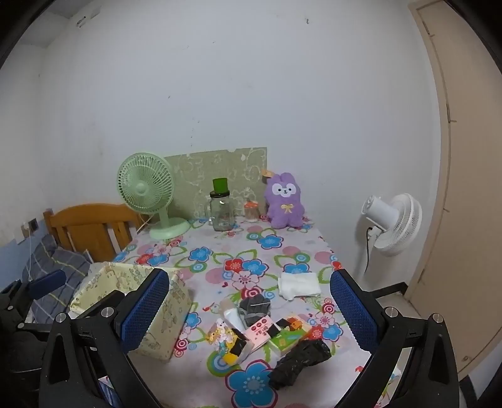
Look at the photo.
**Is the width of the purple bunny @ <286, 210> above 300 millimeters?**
no

